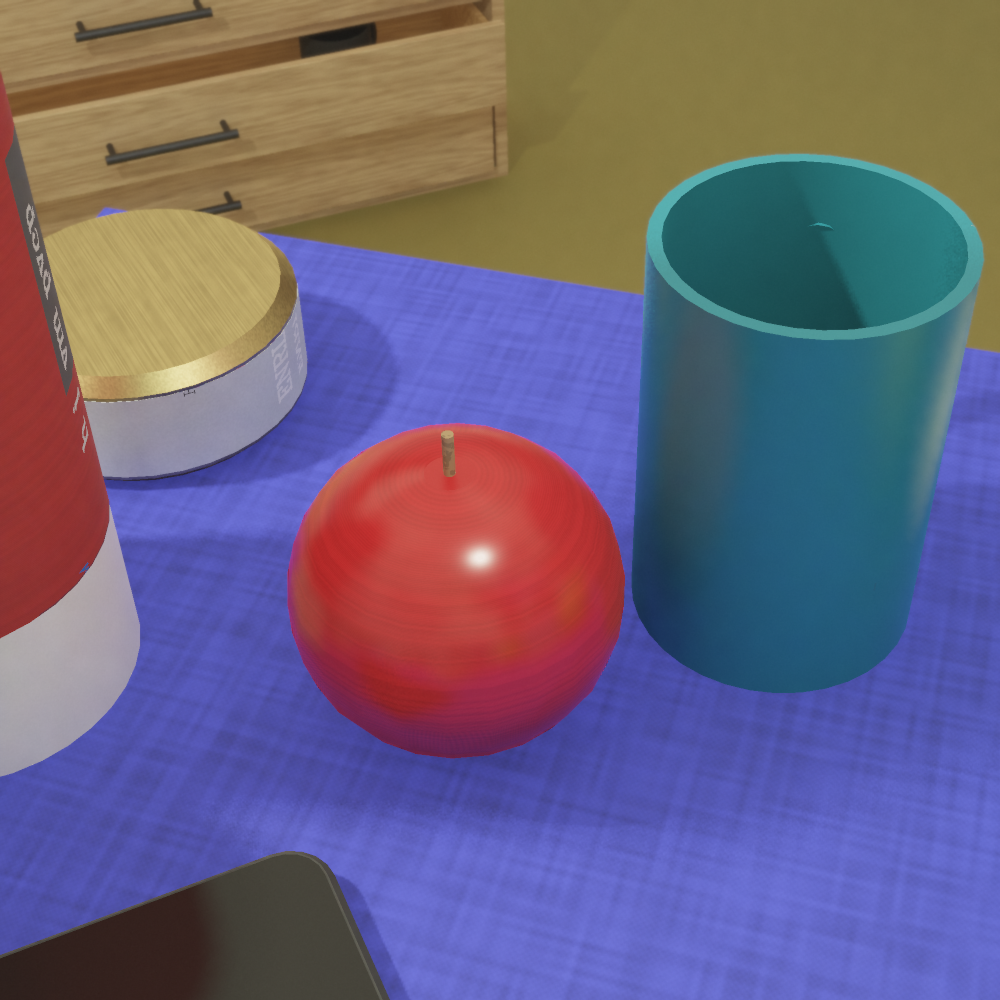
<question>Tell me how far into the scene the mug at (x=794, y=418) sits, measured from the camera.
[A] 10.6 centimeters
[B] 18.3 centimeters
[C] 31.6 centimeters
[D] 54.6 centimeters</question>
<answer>[C]</answer>
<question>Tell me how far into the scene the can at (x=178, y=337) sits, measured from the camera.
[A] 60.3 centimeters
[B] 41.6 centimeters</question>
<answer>[B]</answer>
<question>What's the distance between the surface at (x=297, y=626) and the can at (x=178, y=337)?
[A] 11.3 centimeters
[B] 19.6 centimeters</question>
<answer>[A]</answer>
